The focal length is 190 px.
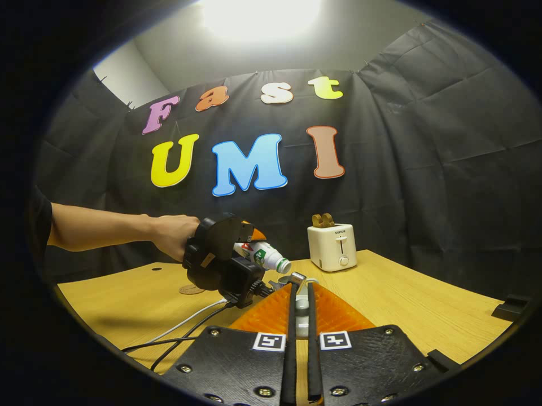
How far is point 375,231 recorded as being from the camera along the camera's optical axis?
718mm

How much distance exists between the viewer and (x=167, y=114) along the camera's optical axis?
961 mm

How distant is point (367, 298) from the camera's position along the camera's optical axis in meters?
0.29

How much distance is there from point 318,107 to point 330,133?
227 millimetres

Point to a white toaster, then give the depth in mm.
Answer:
(333,246), 521 mm

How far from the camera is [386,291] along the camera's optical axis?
289 millimetres

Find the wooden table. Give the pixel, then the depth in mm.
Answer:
(413, 304), 193 mm

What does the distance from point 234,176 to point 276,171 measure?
204 millimetres

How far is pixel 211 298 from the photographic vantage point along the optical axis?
0.41 m

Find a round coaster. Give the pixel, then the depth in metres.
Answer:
[191,289], 0.470 metres

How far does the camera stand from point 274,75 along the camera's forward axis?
1.02 metres

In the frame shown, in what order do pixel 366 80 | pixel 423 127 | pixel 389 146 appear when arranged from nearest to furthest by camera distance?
1. pixel 423 127
2. pixel 389 146
3. pixel 366 80

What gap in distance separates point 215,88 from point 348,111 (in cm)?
96.6

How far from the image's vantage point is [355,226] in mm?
767

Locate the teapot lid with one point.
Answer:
[301,316]

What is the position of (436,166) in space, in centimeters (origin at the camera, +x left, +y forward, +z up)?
(-62.4, 45.4, 17.0)

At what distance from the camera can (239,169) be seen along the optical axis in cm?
84.1

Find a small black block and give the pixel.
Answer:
(510, 309)

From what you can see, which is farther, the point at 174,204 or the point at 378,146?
the point at 174,204

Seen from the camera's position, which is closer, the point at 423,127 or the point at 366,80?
the point at 423,127

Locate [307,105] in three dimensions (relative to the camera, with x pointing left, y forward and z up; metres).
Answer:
(-0.194, 0.908, 0.661)

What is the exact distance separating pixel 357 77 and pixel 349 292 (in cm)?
140.9

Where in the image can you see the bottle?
(268, 257)
